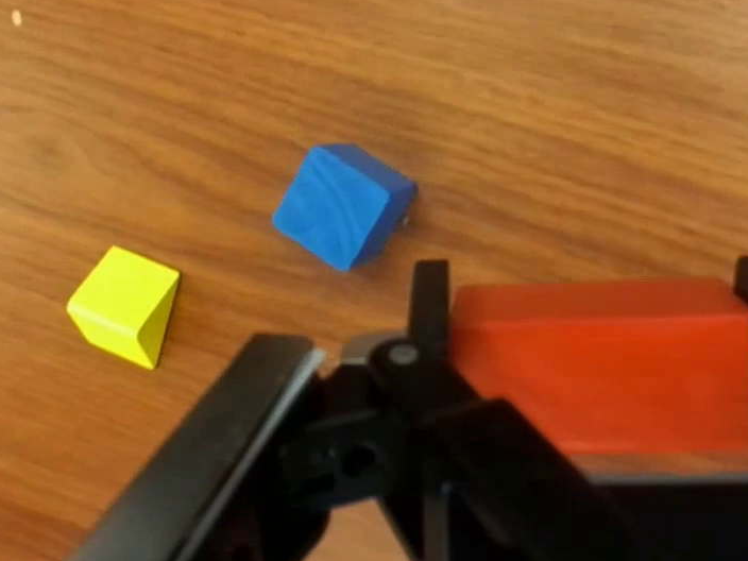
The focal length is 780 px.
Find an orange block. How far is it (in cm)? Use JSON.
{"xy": [613, 392], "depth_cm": 15.5}
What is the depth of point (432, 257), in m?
0.276
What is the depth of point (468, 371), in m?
0.157
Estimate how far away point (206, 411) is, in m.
0.106
